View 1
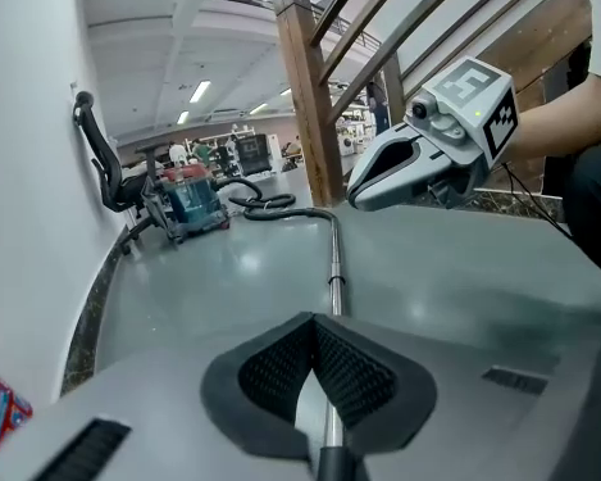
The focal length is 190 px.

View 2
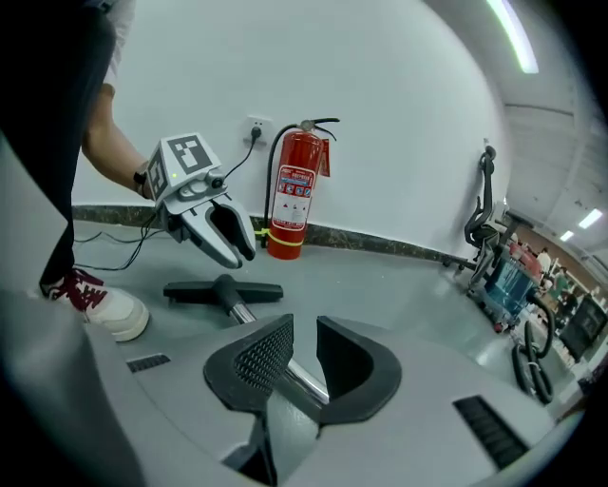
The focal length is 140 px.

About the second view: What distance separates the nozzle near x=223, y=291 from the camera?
Approx. 24.9 centimetres

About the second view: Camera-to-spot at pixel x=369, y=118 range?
Approx. 46.0 centimetres

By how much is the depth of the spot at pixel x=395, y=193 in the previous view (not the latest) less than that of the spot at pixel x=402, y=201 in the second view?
52.4 centimetres

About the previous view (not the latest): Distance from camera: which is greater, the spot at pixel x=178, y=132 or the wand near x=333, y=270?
The spot at pixel x=178, y=132

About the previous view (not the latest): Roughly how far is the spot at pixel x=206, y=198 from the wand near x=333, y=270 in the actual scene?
Approx. 97.5 centimetres

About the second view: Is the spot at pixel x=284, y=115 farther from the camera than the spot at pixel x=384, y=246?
No

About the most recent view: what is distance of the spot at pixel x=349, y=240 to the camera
Approx. 71.5 centimetres

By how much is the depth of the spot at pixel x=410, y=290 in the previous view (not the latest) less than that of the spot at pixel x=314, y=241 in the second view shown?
22.5 centimetres

